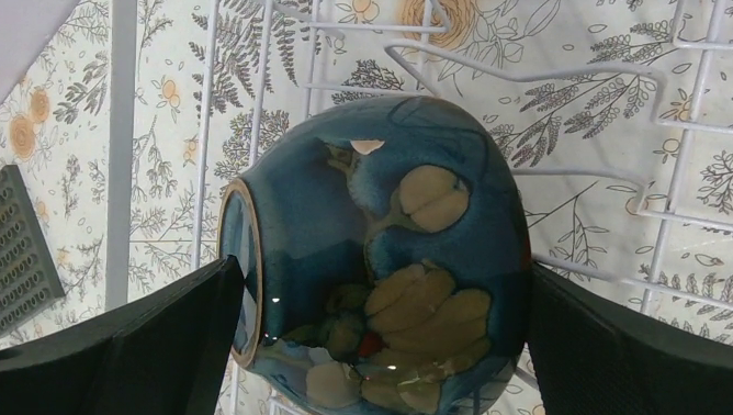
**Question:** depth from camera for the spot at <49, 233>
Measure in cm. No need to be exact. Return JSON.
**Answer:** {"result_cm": 42}

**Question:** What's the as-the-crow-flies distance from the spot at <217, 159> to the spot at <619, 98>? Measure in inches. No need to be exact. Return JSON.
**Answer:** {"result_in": 9}

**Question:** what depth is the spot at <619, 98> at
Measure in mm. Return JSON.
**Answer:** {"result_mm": 194}

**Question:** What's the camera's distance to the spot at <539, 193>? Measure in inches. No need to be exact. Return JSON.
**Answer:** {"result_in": 8}

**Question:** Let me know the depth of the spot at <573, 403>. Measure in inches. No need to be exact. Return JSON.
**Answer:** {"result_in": 4}

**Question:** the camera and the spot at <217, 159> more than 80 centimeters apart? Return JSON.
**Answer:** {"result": false}

